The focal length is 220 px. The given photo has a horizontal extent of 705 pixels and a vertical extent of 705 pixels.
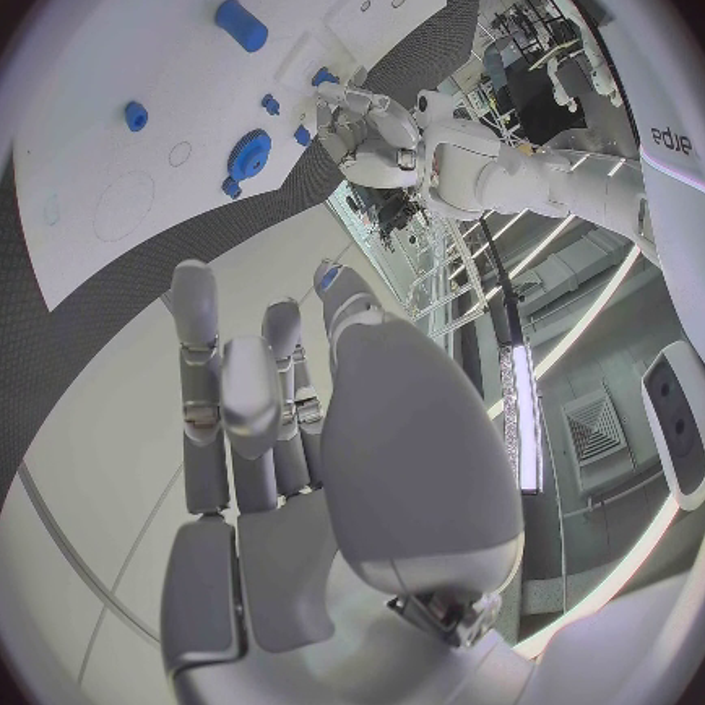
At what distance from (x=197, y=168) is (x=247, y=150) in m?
0.059

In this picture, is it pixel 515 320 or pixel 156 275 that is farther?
pixel 515 320

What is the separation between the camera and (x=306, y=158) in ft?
1.161

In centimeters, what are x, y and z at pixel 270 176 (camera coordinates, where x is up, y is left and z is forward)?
(23.8, 13.7, 31.0)

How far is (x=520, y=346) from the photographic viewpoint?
593mm

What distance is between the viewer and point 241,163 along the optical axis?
0.198 m

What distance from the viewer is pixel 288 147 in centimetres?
27.3

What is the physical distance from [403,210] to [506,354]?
5.752 feet

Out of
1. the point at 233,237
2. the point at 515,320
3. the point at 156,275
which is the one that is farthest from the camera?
the point at 515,320

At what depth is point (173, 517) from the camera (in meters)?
0.800

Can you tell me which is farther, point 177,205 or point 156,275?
point 156,275

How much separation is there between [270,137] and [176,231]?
6.10 inches

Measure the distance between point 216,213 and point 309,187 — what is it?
0.318m

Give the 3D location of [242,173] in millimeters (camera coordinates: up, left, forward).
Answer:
(174, 131, 212)

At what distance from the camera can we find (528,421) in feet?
1.651

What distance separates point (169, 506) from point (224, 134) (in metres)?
1.327

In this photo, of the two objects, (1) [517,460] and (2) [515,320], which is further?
(2) [515,320]

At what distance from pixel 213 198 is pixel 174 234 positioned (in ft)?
0.209

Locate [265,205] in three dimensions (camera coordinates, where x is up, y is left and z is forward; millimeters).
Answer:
(245, 179, 397)

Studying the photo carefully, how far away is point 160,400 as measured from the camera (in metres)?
0.844

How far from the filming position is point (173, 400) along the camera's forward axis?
2.946 ft

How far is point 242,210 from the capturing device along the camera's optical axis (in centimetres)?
33.1

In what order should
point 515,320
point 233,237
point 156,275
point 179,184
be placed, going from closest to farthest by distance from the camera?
1. point 179,184
2. point 156,275
3. point 233,237
4. point 515,320
